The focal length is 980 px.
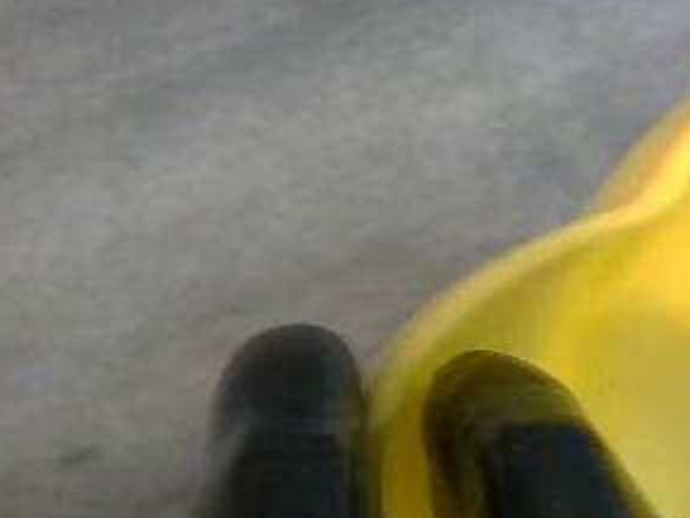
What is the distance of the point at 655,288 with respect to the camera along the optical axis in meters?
0.14

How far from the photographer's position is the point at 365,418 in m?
0.09

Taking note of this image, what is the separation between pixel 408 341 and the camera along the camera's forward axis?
9.7 centimetres

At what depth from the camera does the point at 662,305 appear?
0.445ft

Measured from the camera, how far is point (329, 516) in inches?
2.64

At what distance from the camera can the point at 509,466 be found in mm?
72

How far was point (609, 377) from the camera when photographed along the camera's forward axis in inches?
5.26

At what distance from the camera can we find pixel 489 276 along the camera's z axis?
9.7cm

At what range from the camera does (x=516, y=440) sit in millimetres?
74
